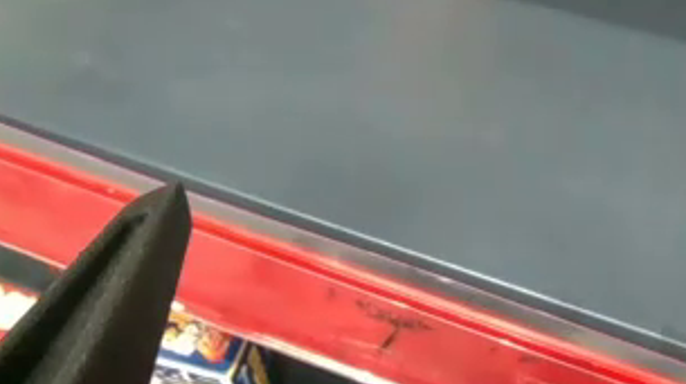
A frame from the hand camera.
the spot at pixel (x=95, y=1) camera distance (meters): 0.316
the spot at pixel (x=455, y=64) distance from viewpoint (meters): 0.293
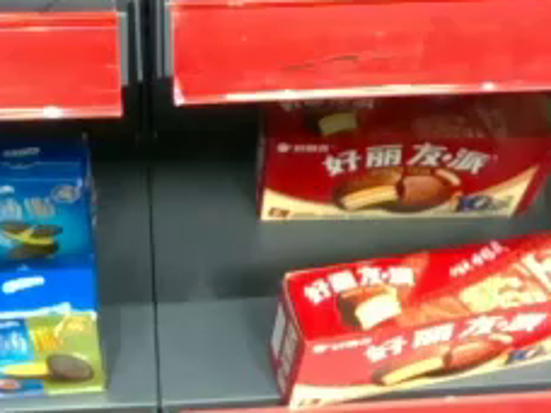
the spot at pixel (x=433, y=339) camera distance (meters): 0.523
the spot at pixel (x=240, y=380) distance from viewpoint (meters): 0.558
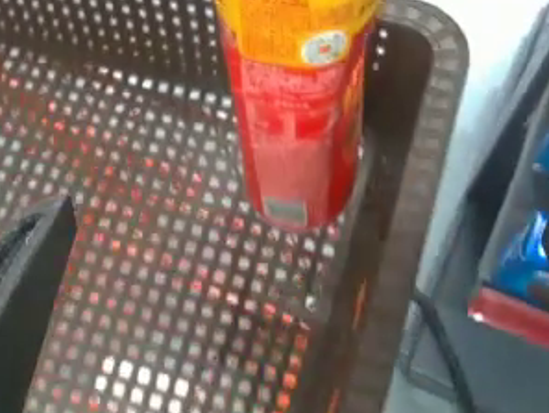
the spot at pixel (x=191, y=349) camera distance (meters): 0.325
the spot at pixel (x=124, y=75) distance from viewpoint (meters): 0.390
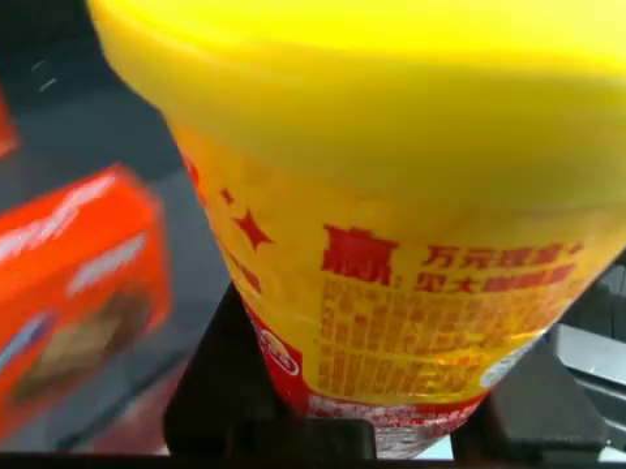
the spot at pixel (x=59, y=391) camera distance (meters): 0.234
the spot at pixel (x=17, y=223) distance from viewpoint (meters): 0.180
